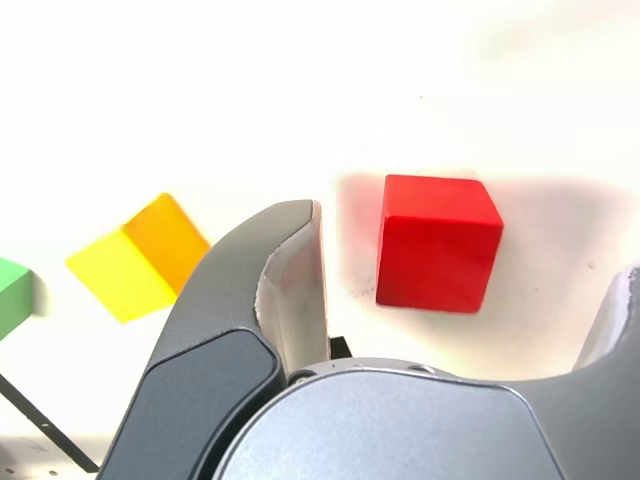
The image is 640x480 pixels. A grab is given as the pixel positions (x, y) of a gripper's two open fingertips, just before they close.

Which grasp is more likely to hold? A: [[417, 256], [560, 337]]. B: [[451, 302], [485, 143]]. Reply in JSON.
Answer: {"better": "B", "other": "finger_hits_object"}

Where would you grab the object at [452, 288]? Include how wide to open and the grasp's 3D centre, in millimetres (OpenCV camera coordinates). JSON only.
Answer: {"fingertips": [[336, 185], [513, 270]], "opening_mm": 87, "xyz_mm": [47, -5, 168]}

